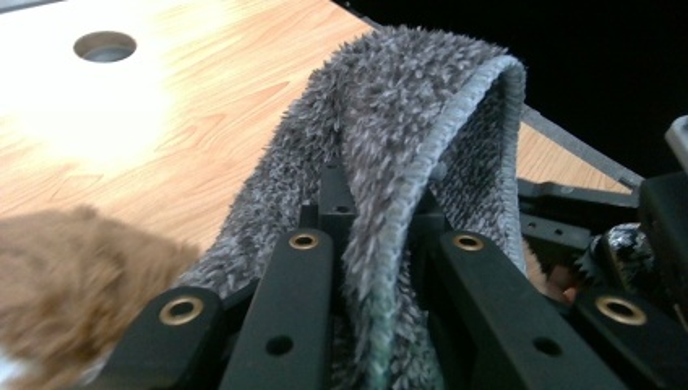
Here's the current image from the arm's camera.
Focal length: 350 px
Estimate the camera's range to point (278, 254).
73 millimetres

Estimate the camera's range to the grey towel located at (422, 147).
80 millimetres

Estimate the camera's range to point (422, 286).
84 millimetres

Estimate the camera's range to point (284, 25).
386 millimetres

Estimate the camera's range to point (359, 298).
75 millimetres

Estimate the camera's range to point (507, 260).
70 millimetres

